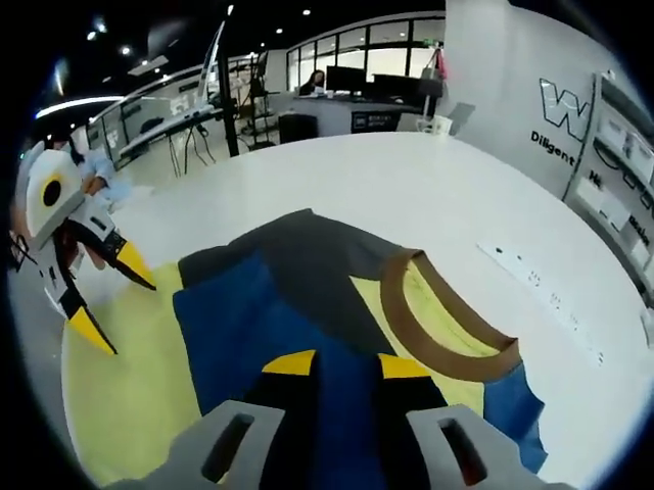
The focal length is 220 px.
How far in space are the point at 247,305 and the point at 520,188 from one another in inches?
24.32

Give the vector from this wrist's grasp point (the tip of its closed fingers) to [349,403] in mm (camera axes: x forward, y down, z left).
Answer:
(-29, 26, 6)

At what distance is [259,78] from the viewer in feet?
6.373

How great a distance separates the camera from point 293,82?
13.589ft

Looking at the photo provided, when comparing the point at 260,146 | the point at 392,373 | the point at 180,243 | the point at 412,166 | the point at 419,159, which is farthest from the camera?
the point at 260,146

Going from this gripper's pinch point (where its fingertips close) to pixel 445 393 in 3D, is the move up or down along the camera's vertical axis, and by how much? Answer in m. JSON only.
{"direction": "down", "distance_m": 0.032}

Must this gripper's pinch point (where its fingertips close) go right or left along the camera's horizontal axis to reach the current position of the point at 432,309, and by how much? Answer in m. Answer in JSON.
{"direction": "right", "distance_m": 0.059}

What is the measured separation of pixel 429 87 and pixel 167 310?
2536 millimetres

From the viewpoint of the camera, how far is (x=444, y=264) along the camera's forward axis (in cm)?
19.2

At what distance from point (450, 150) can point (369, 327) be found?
1.965ft

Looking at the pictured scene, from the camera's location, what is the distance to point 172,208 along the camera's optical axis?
0.259 metres

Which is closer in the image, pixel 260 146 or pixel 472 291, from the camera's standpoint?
pixel 472 291

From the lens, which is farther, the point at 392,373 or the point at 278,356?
the point at 278,356

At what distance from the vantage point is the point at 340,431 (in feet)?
0.301

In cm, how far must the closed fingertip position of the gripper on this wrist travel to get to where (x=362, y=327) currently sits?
1.6

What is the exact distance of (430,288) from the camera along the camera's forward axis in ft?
0.538

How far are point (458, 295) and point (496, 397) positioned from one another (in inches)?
3.61

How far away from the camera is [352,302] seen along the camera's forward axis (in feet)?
0.509

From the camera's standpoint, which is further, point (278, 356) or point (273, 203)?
point (273, 203)

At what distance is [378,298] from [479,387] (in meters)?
0.103

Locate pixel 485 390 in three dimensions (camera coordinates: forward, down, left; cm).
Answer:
(10.1, 9.3, -10.0)

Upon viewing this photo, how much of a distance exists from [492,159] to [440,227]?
0.574 metres

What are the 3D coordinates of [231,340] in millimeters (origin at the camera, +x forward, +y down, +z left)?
(125, 58, 73)

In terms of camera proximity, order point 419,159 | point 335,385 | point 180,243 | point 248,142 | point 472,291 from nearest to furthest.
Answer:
1. point 335,385
2. point 472,291
3. point 180,243
4. point 419,159
5. point 248,142

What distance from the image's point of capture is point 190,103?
0.331m

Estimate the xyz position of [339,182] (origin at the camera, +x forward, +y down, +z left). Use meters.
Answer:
(0.304, -0.107, 0.000)

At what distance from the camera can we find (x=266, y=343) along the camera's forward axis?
0.418ft
